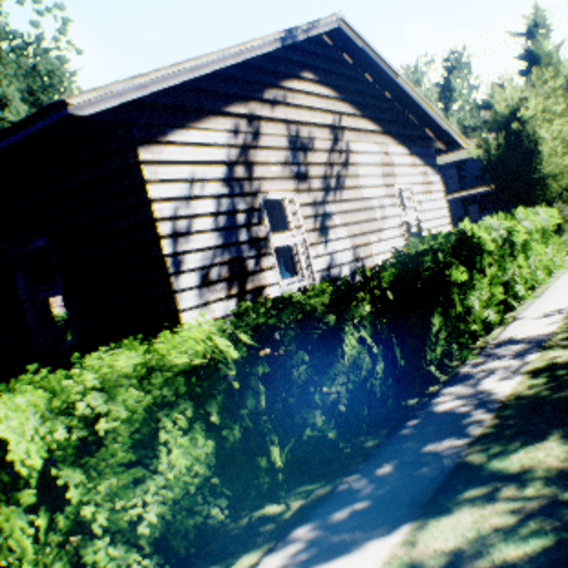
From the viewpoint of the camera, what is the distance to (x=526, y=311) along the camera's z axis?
42.0 feet

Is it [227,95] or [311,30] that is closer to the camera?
[227,95]

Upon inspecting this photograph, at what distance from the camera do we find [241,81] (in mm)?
9196

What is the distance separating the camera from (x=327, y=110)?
11182 millimetres

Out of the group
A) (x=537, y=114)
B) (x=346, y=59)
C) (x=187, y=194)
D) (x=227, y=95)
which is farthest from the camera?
(x=537, y=114)

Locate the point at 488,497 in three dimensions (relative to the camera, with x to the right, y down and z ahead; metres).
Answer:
(1.79, 1.86, 4.90)

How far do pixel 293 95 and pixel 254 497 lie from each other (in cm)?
707

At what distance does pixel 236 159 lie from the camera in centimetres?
878

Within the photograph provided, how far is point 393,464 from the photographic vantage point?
20.4 feet

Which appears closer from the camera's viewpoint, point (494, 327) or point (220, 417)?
point (220, 417)

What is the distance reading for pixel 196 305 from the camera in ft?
25.1

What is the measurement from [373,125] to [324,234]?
372 cm

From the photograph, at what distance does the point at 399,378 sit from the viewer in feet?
25.8

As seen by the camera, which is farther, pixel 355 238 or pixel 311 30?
pixel 355 238

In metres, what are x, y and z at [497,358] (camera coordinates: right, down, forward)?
(3.58, 1.24, 9.39)

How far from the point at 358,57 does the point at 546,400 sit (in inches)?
328

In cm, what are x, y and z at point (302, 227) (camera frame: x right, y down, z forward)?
(34, -96, 982)

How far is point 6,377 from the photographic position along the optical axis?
32.5ft

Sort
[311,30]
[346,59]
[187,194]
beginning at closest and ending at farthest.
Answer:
[187,194], [311,30], [346,59]

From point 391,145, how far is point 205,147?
6277 millimetres

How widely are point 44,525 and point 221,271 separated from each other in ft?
14.0

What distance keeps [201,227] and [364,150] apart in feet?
17.7

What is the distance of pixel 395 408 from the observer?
773cm
